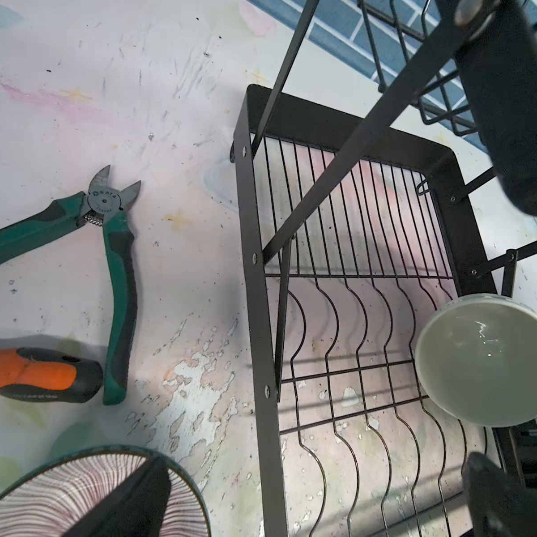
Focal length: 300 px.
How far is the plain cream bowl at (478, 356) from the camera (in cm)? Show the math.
Physical size ≈ 10.9 cm
Edges: (475, 423), (489, 294)
Apparent size = sqrt((489 - 475)^2 + (423 - 294)^2) = 130 px
Distance from the camera = focal length * physical size / apparent size = 300 * 10.9 / 130 = 25.2 cm
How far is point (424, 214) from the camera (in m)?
0.438
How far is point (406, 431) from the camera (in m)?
0.321
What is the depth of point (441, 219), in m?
0.413
